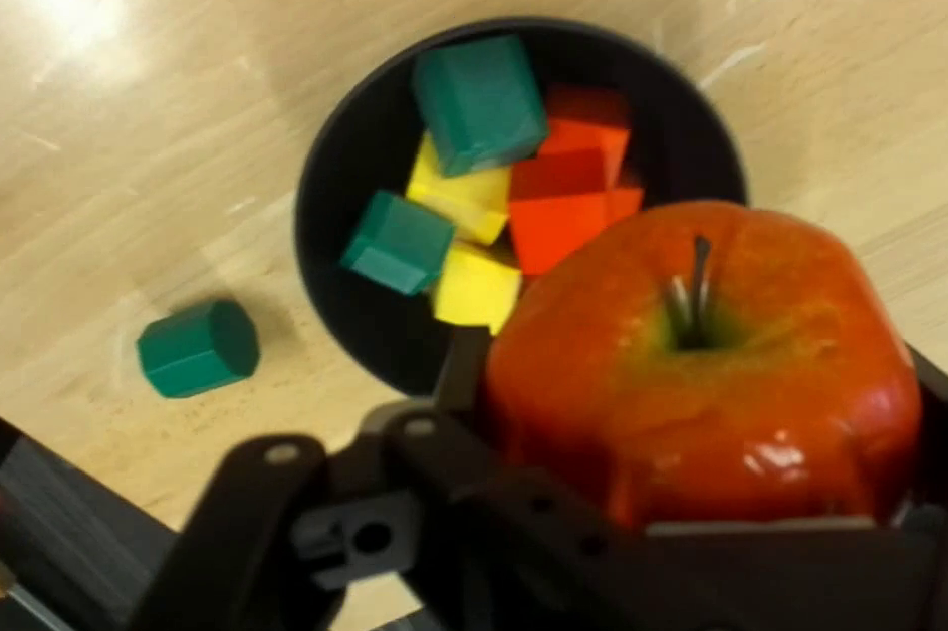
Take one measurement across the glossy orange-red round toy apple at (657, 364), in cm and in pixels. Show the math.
Actual size ~ 7.2 cm
Opposite edges: (488, 369), (909, 357)
Size in the image = sqrt((909 - 488)**2 + (369 - 357)**2) = 421 px
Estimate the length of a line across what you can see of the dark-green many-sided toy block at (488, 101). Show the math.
Actual size ~ 4.3 cm
Opposite edges: (423, 117), (538, 90)
Size in the image = sqrt((538 - 423)**2 + (117 - 90)**2) = 118 px
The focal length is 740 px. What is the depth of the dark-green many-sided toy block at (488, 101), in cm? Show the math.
Depth = focal length * actual size / size in the image = 740 * 4.3 / 118 = 27.0 cm
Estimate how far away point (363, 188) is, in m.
0.301
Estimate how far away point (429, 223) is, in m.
0.292
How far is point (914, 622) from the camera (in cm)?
7.7
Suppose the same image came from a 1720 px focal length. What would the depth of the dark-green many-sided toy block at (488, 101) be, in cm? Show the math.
Depth = focal length * actual size / size in the image = 1720 * 4.3 / 118 = 62.7 cm
